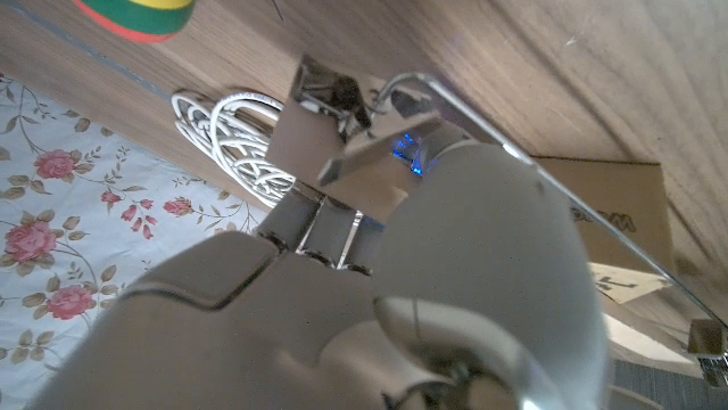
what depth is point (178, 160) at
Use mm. About 435 millimeters from the camera.
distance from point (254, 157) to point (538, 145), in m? I'd say 0.251 meters.
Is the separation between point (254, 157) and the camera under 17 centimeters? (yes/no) No.
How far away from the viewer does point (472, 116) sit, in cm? Looks like 16.1 centimeters.
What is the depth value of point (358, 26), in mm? The depth is 139 millimeters.
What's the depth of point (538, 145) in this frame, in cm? 16.5 centimeters.
